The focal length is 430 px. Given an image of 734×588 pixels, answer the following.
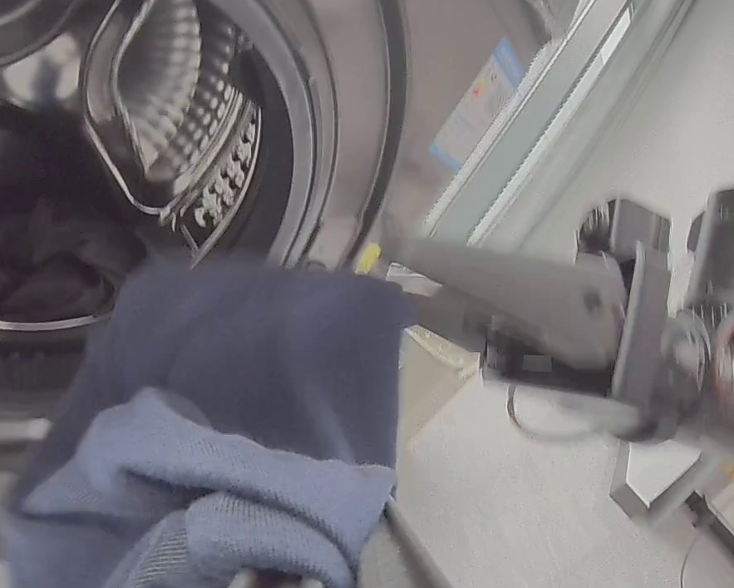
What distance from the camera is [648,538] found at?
1.465 meters

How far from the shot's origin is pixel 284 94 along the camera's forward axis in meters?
0.231

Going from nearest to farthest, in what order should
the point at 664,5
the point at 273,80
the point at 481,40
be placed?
1. the point at 273,80
2. the point at 481,40
3. the point at 664,5

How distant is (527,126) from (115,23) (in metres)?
2.026

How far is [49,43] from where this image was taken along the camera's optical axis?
0.315m

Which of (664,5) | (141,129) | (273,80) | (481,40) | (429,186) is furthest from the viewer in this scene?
(664,5)

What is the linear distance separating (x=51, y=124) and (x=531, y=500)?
4.745ft

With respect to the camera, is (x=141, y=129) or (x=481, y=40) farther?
(x=141, y=129)

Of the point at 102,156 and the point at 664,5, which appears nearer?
the point at 102,156

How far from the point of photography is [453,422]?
1.345m

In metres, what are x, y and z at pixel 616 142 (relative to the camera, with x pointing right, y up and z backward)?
(1.233, 0.718, -1.889)

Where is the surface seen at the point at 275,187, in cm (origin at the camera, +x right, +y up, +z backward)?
(-6.6, 7.7, -30.2)

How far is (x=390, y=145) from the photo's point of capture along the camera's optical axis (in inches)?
12.53

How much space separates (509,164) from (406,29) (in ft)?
6.630

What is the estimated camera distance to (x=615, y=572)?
1.137 metres

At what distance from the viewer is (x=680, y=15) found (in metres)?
1.646

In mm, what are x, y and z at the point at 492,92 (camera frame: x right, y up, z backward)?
(111, 172, -346)

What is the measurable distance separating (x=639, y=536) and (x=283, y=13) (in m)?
2.017

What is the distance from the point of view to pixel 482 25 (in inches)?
11.09

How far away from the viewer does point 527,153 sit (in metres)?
2.062

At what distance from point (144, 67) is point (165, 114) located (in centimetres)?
7.5

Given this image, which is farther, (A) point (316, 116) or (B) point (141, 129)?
(B) point (141, 129)

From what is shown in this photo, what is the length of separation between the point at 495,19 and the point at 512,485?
127.5cm
